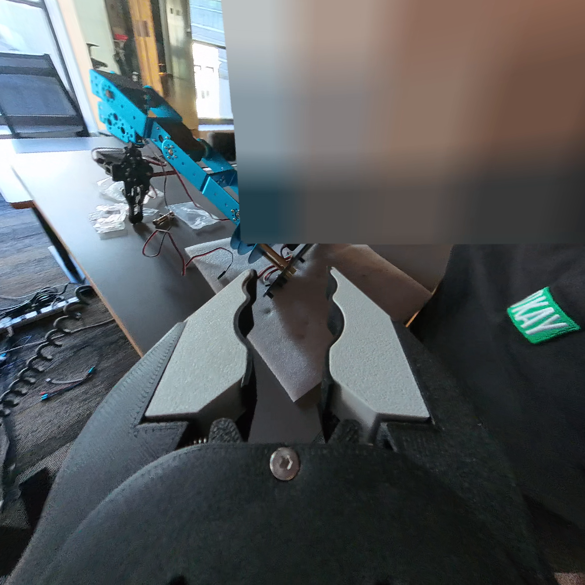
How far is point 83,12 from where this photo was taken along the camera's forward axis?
74.88 inches

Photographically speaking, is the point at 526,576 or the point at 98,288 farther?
the point at 98,288

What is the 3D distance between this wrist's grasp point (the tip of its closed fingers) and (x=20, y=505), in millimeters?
1410

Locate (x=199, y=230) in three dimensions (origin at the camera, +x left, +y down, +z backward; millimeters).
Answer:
(163, -107, -427)

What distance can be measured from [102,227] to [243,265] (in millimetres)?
225

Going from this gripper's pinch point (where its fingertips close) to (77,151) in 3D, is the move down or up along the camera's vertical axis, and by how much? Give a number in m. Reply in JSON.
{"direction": "up", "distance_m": 0.303}

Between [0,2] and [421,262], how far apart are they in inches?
147.02

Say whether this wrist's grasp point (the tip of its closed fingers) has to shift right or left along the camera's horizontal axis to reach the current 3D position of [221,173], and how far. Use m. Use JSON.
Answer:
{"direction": "left", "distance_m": 0.087}

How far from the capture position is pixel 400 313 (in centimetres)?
36.9

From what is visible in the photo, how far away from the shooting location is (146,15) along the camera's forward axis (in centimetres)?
211.8

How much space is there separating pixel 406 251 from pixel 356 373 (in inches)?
19.67

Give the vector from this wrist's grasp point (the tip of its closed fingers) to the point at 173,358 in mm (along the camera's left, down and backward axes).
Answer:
(38, 35, 74)

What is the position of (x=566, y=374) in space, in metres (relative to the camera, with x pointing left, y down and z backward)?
(-0.176, 0.052, -0.158)

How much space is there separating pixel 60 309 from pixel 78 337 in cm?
20.3

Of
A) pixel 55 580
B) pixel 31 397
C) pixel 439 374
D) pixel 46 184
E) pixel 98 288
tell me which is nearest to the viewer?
pixel 55 580

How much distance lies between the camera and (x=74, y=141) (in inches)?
61.67

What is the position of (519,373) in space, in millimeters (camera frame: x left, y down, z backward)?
(-170, 60, -183)

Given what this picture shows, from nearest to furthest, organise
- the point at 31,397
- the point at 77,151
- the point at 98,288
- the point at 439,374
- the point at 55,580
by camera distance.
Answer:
the point at 55,580
the point at 439,374
the point at 98,288
the point at 77,151
the point at 31,397

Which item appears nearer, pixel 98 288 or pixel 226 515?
pixel 226 515

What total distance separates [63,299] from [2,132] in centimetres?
202.6

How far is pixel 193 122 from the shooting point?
9.315 feet

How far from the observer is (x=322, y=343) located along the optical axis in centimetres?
30.2

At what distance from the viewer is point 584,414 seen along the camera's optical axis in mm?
148

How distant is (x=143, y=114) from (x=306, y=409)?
14.33 inches

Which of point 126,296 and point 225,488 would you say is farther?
point 126,296

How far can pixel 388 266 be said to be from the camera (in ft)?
1.485

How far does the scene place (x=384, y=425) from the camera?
2.40 inches
